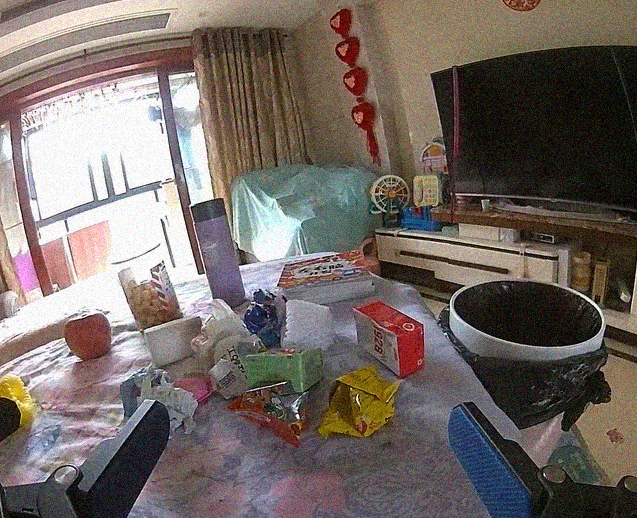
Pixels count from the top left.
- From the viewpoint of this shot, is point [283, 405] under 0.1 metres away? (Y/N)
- N.
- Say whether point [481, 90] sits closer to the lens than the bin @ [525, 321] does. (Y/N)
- N.
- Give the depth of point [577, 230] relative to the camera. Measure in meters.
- Approx. 0.98 metres.
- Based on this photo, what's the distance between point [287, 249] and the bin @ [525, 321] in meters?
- Approx. 1.58 metres.
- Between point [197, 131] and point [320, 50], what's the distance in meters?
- Approx. 1.17 metres.
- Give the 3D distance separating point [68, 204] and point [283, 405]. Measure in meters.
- Approx. 3.49 metres.
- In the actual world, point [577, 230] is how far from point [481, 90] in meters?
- Approx. 0.82 metres.
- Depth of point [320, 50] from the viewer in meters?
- Approx. 2.33 metres.
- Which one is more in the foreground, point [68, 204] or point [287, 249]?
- Point [287, 249].
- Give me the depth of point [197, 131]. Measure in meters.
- Approx. 2.40 metres.
